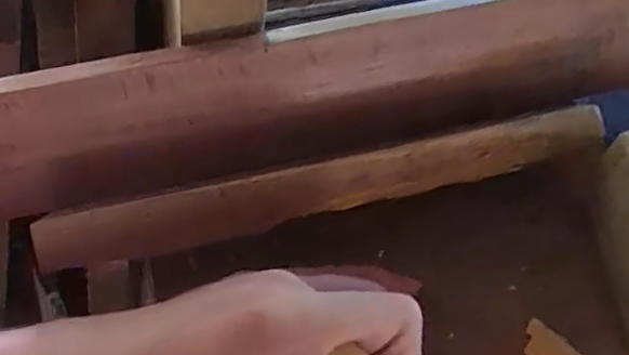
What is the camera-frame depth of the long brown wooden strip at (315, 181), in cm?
25.1
